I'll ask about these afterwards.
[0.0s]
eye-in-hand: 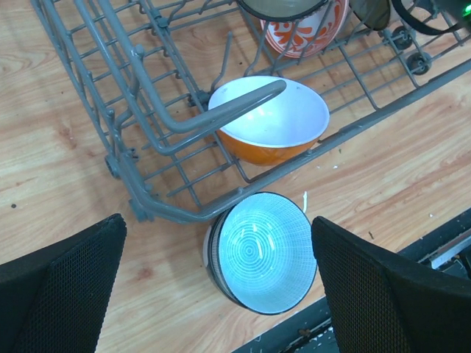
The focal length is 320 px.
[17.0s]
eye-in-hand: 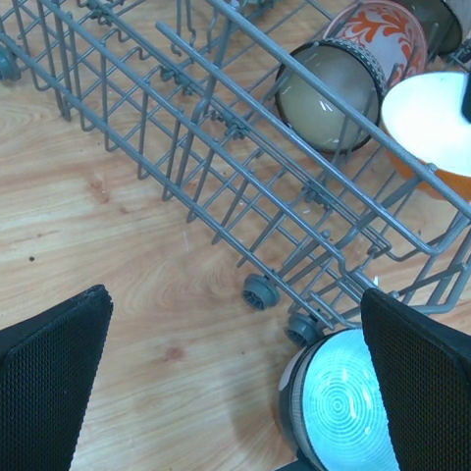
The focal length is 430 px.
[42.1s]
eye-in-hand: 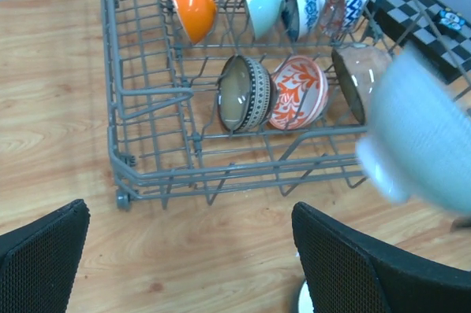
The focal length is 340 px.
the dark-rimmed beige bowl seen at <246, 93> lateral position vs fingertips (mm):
71 right
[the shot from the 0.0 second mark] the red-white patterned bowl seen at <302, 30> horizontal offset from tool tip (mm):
98 right
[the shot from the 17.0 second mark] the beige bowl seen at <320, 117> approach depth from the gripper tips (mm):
331
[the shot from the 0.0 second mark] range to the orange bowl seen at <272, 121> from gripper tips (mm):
198
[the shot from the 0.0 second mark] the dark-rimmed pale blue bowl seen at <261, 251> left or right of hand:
right
